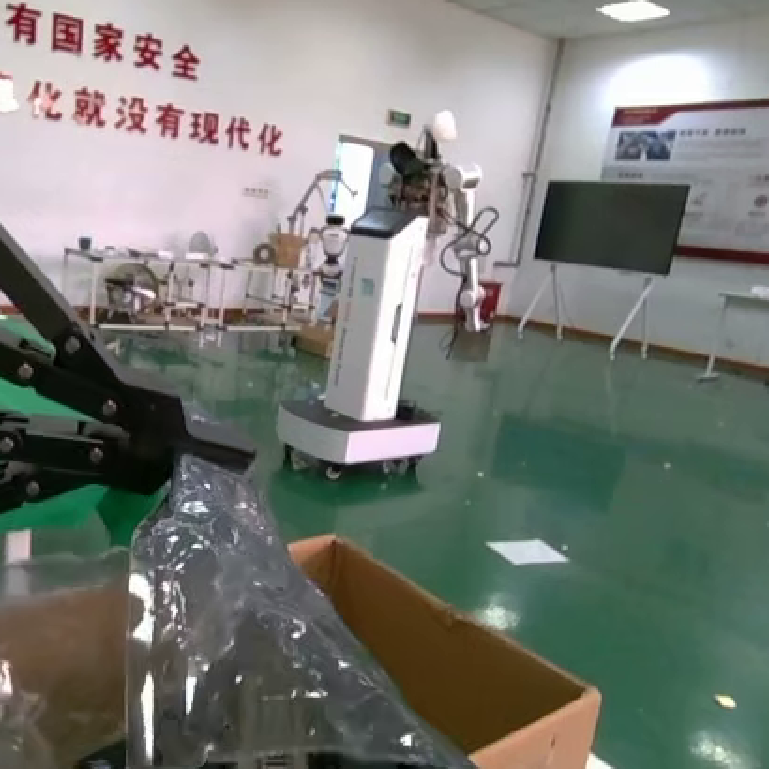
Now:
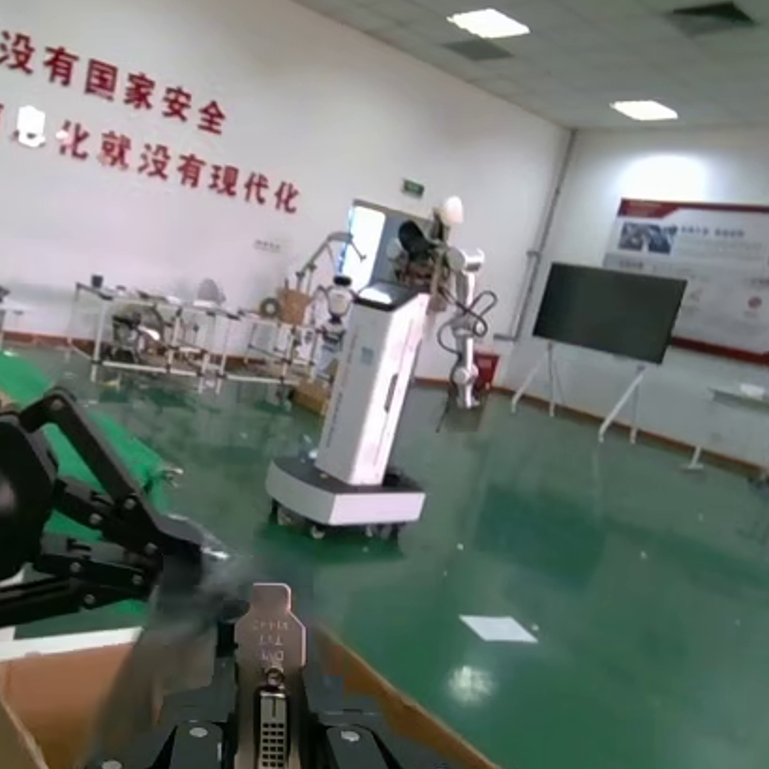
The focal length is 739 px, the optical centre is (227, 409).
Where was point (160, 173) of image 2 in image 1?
[138, 127]
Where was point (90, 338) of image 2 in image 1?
[85, 304]
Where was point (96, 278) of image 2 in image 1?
[84, 241]
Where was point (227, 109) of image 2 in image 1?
[201, 53]
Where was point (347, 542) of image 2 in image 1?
[365, 481]
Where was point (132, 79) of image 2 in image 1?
[99, 31]
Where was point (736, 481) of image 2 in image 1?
[753, 386]
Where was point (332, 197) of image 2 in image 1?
[317, 136]
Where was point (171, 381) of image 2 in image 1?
[171, 339]
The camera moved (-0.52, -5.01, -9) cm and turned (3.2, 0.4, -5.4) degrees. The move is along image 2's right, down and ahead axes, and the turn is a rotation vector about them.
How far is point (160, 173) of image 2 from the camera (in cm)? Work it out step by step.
Match in image 1: (138, 127)
Lens distortion: small
With the camera's turn undone = (138, 127) rotated by (-3.2, -0.4, 5.4) degrees = (159, 166)
Shift in y = 166 - 173 = -7 px, too small to triangulate
Depth ≈ 654.7 cm
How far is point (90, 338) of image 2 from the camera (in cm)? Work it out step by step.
Match in image 1: (85, 304)
Lens distortion: small
With the camera's turn undone = (85, 304) rotated by (-3.2, -0.4, 5.4) degrees = (89, 333)
Shift in y = 333 - 338 = -5 px, too small to triangulate
Depth ≈ 656.3 cm
